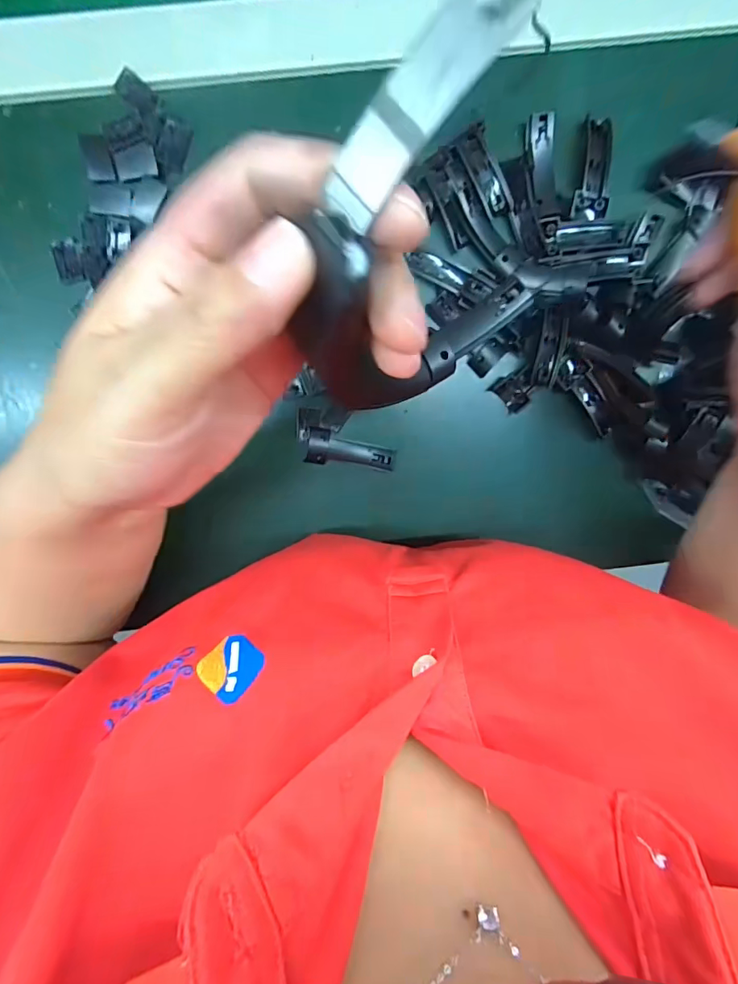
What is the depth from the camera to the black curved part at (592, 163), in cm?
30.6
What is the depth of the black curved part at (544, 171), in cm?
30.4
